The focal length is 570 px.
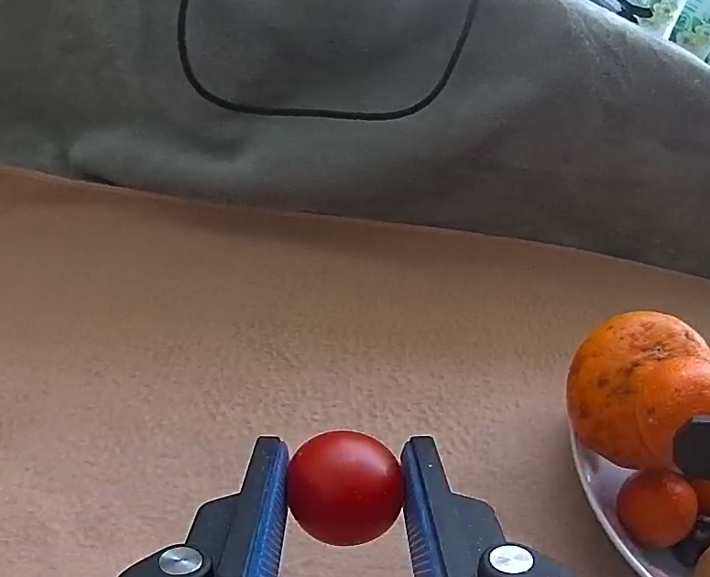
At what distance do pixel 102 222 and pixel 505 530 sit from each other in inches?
10.80

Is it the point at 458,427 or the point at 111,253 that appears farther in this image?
the point at 111,253

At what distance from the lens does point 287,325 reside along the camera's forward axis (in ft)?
0.950

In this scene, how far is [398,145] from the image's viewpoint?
1.062ft

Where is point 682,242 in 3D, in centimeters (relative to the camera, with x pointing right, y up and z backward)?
(28.2, 4.2, -42.8)

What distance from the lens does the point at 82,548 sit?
0.559 ft

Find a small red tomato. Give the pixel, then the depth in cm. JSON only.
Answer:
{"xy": [345, 499], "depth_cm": 10.6}

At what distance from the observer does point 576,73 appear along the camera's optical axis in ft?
1.022

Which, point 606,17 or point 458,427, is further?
point 606,17

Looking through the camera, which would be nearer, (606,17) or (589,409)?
(589,409)

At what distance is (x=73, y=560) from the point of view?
16.5 cm

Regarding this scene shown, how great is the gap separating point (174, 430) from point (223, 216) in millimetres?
158

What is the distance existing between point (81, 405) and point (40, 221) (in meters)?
0.137

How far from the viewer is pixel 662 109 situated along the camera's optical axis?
0.338 metres

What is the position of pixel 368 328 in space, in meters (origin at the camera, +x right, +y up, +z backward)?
(0.007, -0.021, -0.305)

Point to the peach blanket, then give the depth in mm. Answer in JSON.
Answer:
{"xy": [82, 387], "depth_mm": 225}

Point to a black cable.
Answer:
[321,113]

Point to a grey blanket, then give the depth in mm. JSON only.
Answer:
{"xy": [357, 67], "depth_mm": 303}

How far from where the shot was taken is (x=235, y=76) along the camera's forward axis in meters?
0.294

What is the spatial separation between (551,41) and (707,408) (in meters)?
0.247

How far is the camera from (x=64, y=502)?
0.594ft
